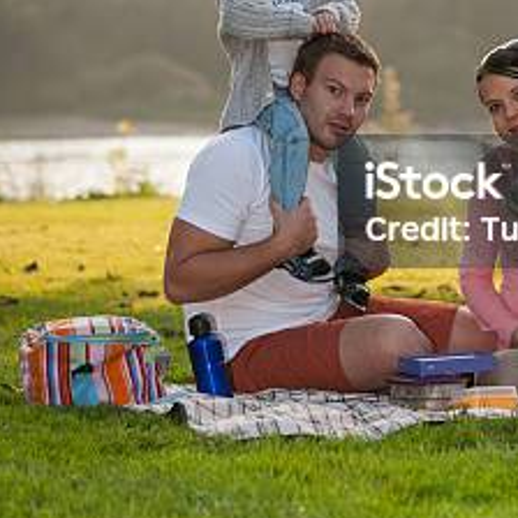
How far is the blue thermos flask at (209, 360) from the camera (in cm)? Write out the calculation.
Opposite edges: (198, 313), (216, 398)
True span ≈ 29.8 cm
Apparent span = sqrt((216 - 198)^2 + (398 - 313)^2) = 87 px
Focal length ≈ 2200 px
Distance from the camera = focal length * true span / apparent span = 2200 * 29.8 / 87 = 753.6 cm
